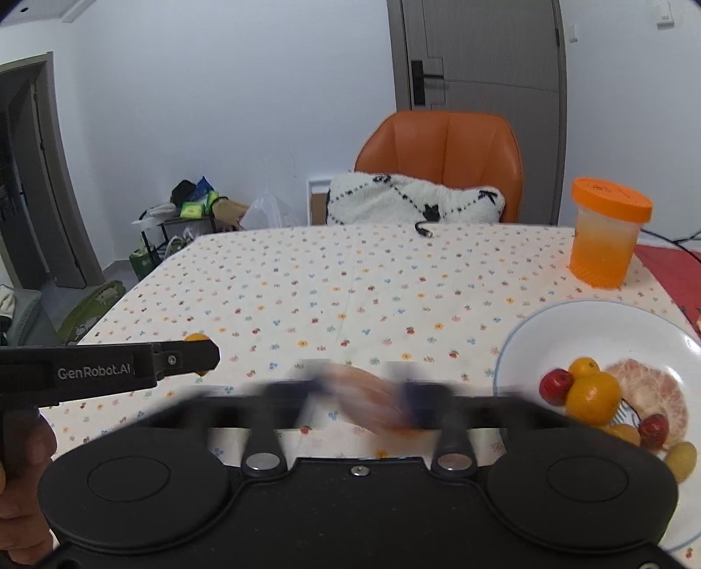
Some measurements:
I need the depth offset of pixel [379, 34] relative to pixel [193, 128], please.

About -35.5 cm.

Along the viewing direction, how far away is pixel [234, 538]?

About 3.6 cm.

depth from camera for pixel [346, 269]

About 38.0 cm.

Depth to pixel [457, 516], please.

About 4.2 cm.

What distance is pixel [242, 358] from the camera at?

About 26.6 cm.

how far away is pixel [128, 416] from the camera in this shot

About 20.7 cm.

